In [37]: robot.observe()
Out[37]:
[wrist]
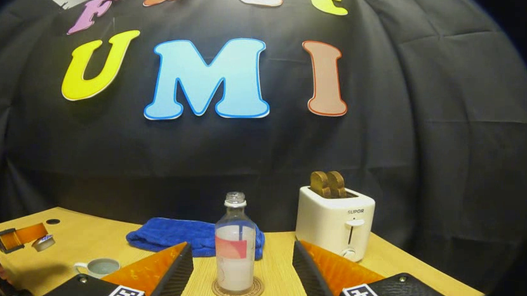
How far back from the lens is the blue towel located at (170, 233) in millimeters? Approximately 410 mm.
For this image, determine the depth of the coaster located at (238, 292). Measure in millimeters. Approximately 241 mm.
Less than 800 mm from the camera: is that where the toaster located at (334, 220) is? Yes.
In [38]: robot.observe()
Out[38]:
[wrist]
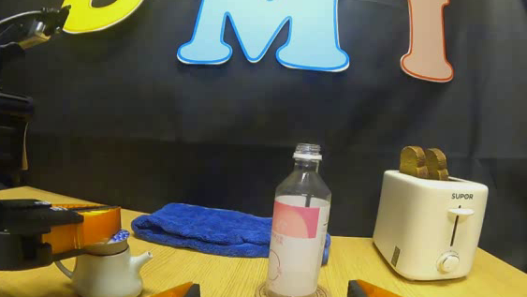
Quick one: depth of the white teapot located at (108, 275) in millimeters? Approximately 232 mm.
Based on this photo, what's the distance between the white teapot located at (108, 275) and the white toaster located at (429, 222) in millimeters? Approximately 384 mm.
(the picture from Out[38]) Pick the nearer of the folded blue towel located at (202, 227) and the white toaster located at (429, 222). The white toaster.
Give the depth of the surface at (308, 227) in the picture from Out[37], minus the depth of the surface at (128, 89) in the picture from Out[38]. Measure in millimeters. -175 mm.
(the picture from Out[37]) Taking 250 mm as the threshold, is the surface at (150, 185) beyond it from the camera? Yes.
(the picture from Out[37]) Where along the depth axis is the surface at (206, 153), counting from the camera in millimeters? Approximately 523 mm.
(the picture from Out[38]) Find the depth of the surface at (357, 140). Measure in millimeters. Approximately 579 mm.
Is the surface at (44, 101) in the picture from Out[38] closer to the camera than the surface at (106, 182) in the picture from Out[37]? No.
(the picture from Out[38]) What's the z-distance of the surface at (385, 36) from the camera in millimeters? Approximately 575 mm.
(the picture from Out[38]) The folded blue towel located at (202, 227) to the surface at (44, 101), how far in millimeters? Approximately 554 mm.
